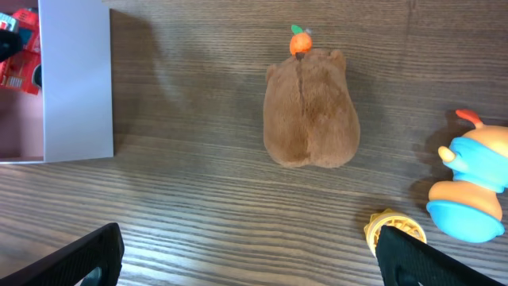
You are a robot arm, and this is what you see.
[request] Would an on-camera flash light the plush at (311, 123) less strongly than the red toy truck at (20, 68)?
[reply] No.
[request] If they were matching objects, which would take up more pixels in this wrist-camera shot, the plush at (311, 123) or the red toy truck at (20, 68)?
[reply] The plush.
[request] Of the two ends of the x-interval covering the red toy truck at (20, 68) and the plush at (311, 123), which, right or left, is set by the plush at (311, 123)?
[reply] Right.
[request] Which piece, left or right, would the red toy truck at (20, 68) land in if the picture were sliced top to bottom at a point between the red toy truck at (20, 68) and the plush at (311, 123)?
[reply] Left.
